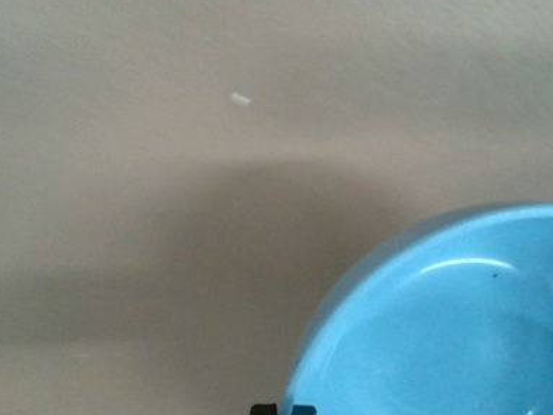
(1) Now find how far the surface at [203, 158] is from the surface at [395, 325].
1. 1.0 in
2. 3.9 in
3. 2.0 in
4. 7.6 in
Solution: 2
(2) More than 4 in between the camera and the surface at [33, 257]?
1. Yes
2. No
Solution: 1
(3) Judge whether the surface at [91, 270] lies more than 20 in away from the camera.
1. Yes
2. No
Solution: 2
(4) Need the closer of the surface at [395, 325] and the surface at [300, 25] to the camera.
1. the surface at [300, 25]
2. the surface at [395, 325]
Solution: 2
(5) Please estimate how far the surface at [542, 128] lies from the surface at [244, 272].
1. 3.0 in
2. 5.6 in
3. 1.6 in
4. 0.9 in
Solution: 2
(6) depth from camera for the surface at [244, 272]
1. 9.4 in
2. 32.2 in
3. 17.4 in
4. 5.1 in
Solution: 1
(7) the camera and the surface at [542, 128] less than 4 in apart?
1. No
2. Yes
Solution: 1
